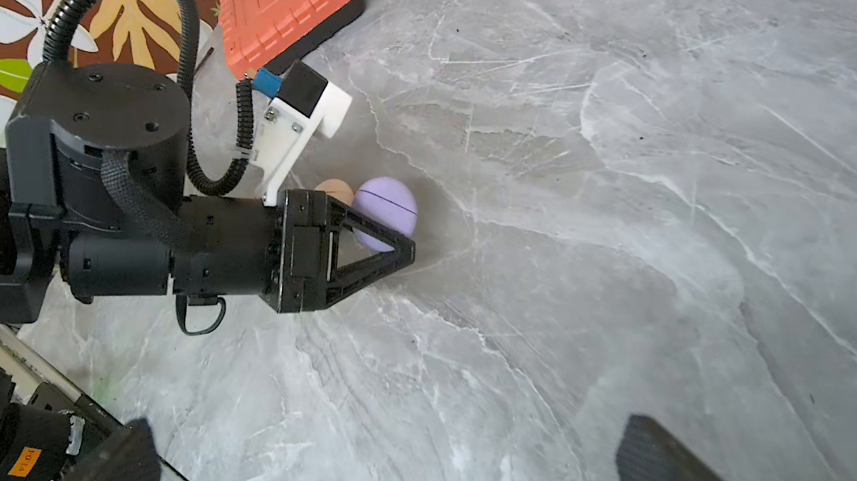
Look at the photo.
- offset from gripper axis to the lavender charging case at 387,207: right 0.003 m, down 0.080 m
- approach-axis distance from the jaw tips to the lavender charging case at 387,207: 0.226 m
